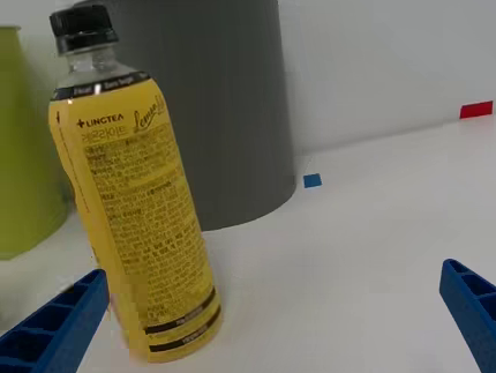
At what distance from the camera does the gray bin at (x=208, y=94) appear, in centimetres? approximately 38.9cm
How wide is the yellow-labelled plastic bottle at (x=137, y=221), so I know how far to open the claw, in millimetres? approximately 58mm
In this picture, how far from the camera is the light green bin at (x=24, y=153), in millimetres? approximately 480mm
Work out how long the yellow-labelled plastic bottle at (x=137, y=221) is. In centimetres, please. approximately 20.4cm
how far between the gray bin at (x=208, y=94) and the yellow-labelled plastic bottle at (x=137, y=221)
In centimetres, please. approximately 17.1cm
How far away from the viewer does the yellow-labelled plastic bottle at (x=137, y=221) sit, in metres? approximately 0.242m
